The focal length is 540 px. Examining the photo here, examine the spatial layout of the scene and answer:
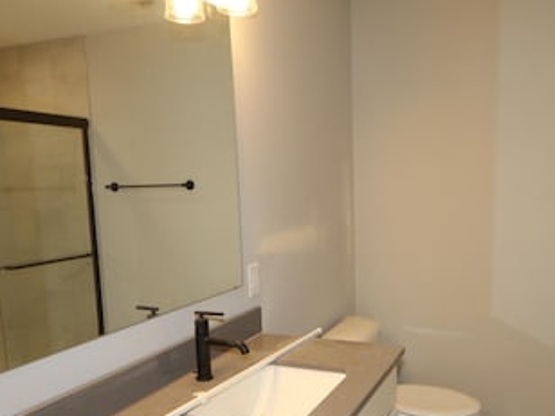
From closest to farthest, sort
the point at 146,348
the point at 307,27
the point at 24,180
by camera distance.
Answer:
the point at 24,180 → the point at 146,348 → the point at 307,27

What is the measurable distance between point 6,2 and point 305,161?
1313mm

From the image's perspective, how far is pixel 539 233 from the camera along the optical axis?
2500 millimetres

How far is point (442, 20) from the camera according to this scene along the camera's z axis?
2674 millimetres

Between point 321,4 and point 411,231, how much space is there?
1.18 metres

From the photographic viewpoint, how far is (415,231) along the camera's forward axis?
2782 mm

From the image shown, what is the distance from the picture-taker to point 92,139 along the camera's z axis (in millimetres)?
1447

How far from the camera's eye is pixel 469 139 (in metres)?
2.64

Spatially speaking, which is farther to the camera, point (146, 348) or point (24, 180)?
point (146, 348)

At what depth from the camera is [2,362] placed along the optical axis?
1126 mm

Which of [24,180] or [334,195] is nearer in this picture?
[24,180]

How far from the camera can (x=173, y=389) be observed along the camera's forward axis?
1.44 meters

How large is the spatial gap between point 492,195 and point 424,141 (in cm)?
44

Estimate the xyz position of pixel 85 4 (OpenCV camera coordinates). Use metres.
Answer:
(-0.47, -0.50, 1.46)

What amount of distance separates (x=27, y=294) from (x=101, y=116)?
1.66 ft

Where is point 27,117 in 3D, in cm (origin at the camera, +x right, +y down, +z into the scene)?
(-54, -19, 127)

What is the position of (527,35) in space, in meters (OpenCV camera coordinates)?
(1.17, -0.80, 2.50)

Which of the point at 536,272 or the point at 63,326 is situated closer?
the point at 63,326

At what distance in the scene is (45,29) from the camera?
4.40 ft

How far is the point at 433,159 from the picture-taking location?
2724 millimetres

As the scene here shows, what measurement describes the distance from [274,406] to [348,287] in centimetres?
135

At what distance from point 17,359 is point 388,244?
6.73 feet

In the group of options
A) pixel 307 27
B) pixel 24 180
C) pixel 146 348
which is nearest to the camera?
pixel 24 180
